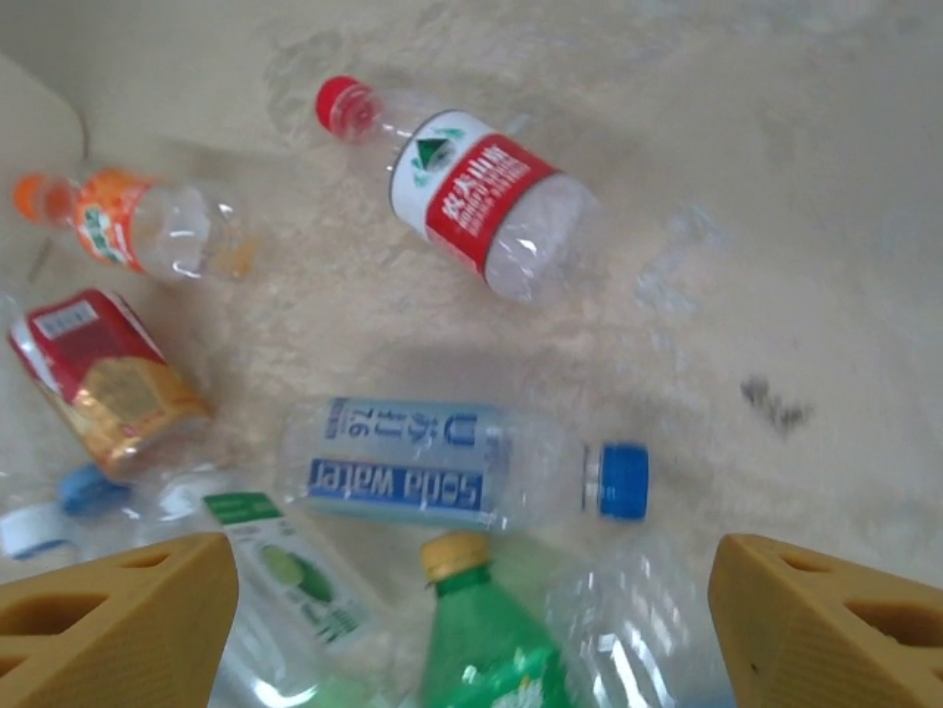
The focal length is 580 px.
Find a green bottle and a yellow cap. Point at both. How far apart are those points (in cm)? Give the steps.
Green bottle: pixel (492, 657), depth ≈ 22.7 cm
Yellow cap: pixel (457, 552), depth ≈ 24.9 cm
Difference in the image plane ≈ 3.7 cm
Depth difference = 24.9 - 22.7 = 2.2 cm
Straight-line distance = √(difference in the image plane² + depth difference²) = √(3.7² + 2.2²) = 4.3 cm
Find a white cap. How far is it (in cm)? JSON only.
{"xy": [34, 530], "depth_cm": 30.6}
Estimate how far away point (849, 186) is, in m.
0.272
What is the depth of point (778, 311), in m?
0.269
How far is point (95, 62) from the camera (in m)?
0.421
